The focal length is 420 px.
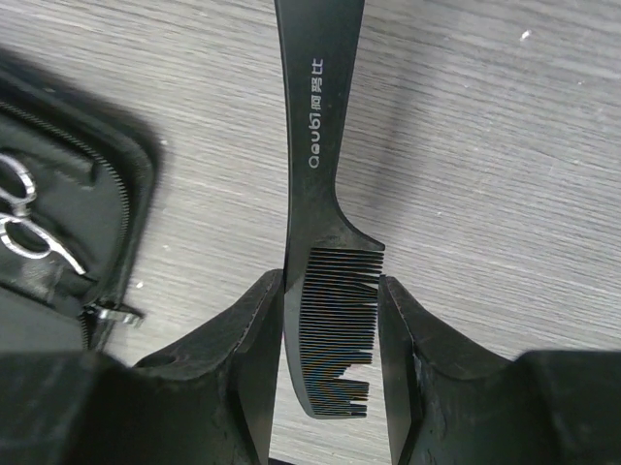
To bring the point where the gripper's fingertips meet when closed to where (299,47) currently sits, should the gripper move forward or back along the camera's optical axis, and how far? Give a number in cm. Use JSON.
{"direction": "back", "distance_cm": 4.7}

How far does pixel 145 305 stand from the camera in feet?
0.784

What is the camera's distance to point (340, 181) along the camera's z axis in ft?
0.583

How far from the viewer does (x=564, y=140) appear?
0.495 feet

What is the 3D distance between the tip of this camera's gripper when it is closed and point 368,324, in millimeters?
22

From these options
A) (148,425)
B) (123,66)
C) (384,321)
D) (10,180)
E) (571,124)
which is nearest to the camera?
(148,425)

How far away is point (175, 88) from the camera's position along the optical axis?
17.1 centimetres

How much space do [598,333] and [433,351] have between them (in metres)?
0.167

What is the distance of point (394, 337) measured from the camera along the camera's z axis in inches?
4.18

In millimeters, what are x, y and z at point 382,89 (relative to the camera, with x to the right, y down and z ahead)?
(27, -54, 155)

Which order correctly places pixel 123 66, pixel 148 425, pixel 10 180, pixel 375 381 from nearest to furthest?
1. pixel 148 425
2. pixel 123 66
3. pixel 10 180
4. pixel 375 381

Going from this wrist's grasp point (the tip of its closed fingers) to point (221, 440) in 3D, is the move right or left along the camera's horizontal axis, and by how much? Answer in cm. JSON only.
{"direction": "left", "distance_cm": 2.3}

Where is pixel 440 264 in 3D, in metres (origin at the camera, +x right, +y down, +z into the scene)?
(0.060, 0.015, 0.189)

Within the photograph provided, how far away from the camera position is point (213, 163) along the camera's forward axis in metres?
0.185

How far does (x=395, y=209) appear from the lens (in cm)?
17.9

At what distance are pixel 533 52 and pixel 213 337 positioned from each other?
13.8cm

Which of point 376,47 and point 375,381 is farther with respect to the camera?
point 375,381

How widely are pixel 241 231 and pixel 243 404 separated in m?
0.131

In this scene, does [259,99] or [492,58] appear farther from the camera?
[259,99]

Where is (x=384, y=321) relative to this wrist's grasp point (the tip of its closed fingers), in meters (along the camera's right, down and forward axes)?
(0.014, 0.010, -0.022)

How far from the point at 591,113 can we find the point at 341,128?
0.101m

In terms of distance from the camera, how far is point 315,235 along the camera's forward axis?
0.132 meters

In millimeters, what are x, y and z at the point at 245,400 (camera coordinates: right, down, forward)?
(-12, 30, 77)

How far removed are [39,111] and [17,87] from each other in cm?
1.1

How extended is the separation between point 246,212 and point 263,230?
0.44 inches

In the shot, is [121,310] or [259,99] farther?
[121,310]

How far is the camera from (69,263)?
0.220m
